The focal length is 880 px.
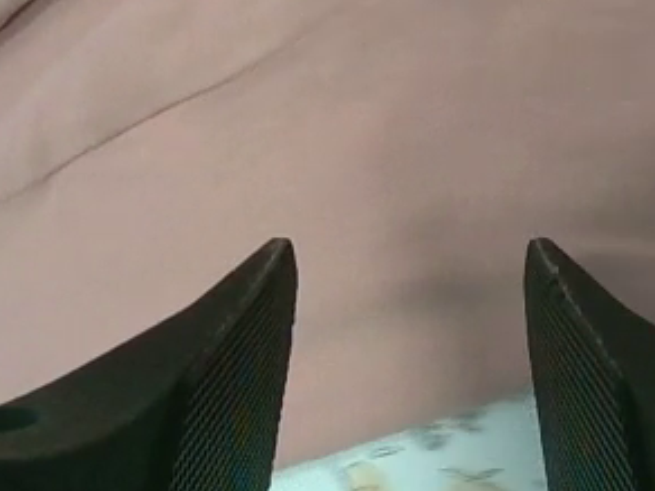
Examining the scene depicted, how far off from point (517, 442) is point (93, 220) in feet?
0.415

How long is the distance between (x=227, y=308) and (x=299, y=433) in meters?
0.110

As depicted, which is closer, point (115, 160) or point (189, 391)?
point (189, 391)

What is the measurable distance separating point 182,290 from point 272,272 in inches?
4.06

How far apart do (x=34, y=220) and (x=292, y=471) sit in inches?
4.03

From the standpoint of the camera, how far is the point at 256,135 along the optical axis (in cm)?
19.7

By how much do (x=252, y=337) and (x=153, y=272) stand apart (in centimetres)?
12.5

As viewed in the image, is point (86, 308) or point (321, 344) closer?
point (321, 344)

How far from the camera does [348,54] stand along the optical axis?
175 mm

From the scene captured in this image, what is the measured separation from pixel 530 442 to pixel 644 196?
2.30 inches

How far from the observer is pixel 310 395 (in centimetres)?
21.1

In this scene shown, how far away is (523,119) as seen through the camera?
0.156 meters

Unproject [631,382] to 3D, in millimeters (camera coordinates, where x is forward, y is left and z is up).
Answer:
(86, -30, -13)

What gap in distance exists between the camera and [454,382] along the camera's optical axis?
0.605 feet

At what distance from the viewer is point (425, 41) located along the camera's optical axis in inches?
6.45

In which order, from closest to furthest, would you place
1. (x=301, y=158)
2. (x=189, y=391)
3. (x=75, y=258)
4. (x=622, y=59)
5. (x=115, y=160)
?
(x=189, y=391)
(x=622, y=59)
(x=301, y=158)
(x=115, y=160)
(x=75, y=258)

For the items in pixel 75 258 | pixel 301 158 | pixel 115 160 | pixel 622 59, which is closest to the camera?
pixel 622 59

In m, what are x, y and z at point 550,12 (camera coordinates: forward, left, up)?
(0.147, -0.039, 0.040)

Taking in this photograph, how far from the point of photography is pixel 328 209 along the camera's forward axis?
19.1 cm

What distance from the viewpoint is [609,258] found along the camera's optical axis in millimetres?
155

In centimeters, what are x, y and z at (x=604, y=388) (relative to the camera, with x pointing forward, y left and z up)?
(8.6, -2.7, -1.4)

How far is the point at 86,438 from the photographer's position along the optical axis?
0.234 feet

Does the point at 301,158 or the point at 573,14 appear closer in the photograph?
the point at 573,14
